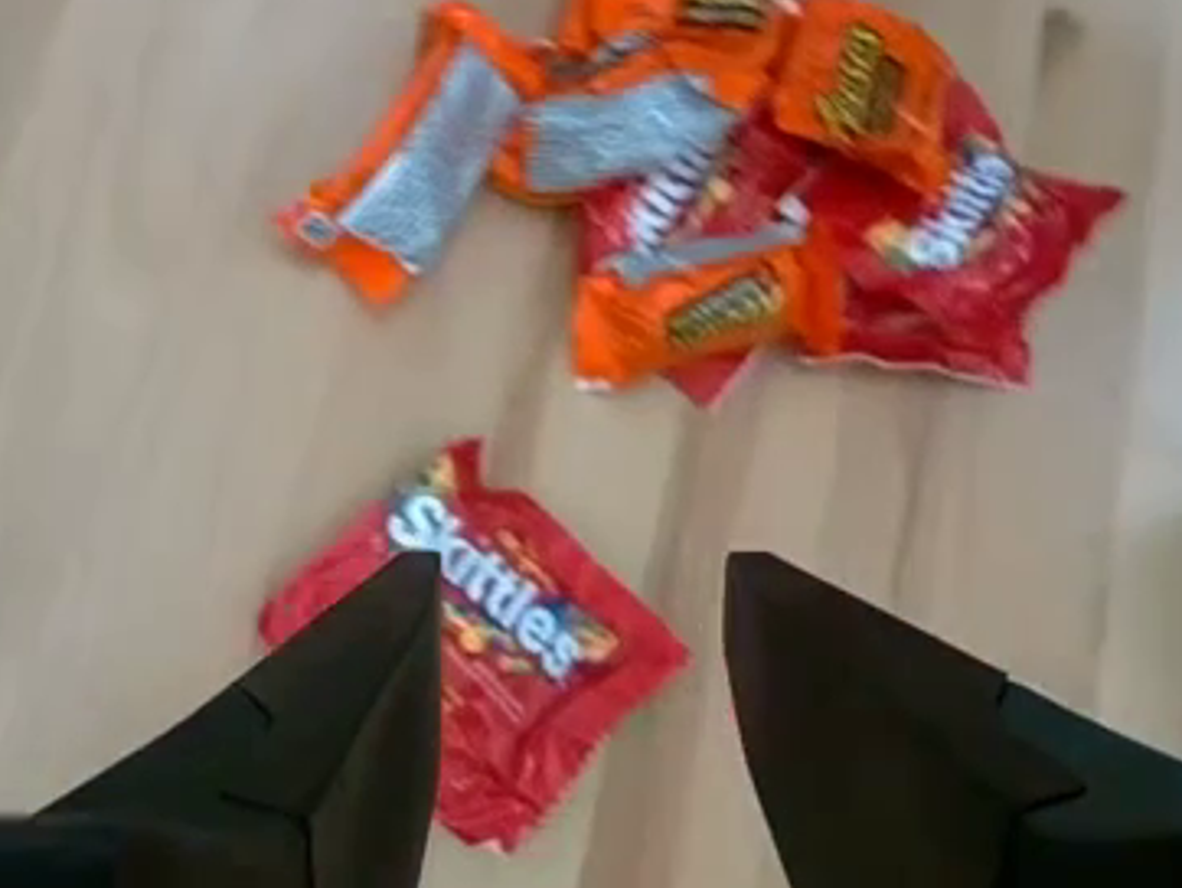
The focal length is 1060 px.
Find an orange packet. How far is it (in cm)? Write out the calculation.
Pixel: (866, 70)
Edges: (788, 49), (943, 120)
Size in the image = √((943 − 788)² + (120 − 49)²) = 170 px
Actual size ≈ 4.9 cm
Depth = focal length × actual size / size in the image = 1060 × 4.9 / 170 = 30.6 cm
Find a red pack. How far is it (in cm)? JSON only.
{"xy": [563, 651], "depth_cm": 26.3}
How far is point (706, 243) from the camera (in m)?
0.285
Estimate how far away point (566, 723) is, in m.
0.262
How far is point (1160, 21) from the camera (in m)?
0.362
